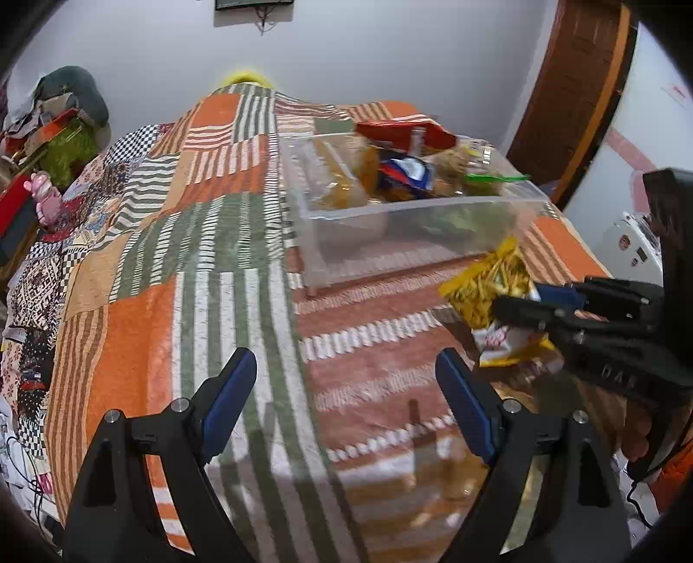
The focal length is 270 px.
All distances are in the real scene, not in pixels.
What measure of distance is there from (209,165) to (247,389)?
500 millimetres

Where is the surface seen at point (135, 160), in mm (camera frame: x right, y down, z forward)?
(-721, -407, 618)

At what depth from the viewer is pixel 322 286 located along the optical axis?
214mm

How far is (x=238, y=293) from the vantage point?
22.0 cm

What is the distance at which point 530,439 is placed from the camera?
0.172 feet

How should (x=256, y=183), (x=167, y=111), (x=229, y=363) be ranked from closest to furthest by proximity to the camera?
(x=229, y=363), (x=256, y=183), (x=167, y=111)

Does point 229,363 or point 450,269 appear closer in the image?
point 229,363

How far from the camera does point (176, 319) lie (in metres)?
0.189

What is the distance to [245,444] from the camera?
142mm

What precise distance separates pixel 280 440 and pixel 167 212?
316mm

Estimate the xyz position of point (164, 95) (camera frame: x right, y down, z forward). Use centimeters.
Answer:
(-100.5, -101.1, 93.2)

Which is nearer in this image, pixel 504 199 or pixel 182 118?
pixel 504 199

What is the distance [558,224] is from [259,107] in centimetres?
72.6

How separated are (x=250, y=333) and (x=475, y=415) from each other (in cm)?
17.3

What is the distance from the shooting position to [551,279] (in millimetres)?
237

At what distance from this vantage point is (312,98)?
129.8 cm

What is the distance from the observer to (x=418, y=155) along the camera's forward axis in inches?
8.45

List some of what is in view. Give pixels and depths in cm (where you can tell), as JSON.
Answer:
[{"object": "wooden door", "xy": [576, 87]}, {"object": "patchwork bedspread", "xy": [152, 338], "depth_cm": 17.8}, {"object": "bin", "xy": [412, 208], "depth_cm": 17.4}]
